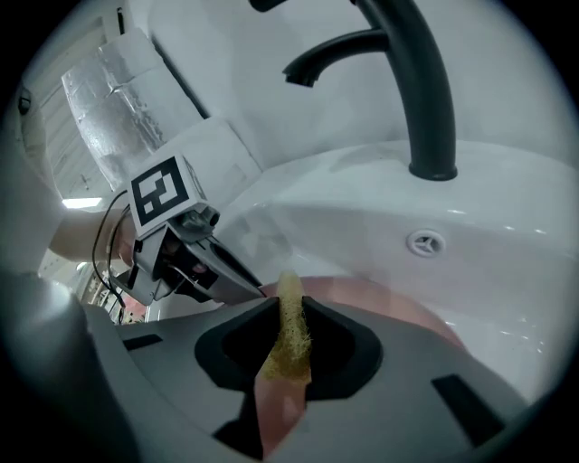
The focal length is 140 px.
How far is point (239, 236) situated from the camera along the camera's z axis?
250 millimetres

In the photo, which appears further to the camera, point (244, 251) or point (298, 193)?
point (244, 251)

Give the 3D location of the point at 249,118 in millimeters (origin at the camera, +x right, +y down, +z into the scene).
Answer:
(-100, -274, 268)

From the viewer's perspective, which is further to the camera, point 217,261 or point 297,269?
point 297,269

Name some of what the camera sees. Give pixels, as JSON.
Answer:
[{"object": "sponge", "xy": [289, 335]}]

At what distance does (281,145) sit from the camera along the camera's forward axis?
0.926 feet

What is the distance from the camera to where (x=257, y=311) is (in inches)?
3.18

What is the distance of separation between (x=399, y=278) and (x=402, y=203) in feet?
0.248

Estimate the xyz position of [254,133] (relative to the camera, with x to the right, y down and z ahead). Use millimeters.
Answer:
(-91, -249, 299)

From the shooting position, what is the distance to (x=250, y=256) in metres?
0.266

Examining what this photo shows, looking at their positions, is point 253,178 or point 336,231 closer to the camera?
point 336,231

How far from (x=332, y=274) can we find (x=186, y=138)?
0.446 metres

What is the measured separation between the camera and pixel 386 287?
0.129 metres

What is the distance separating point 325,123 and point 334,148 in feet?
0.149

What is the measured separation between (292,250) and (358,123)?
233 millimetres

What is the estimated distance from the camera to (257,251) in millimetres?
271

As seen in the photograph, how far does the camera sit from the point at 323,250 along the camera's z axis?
0.189 m

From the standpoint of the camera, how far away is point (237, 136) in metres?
0.338
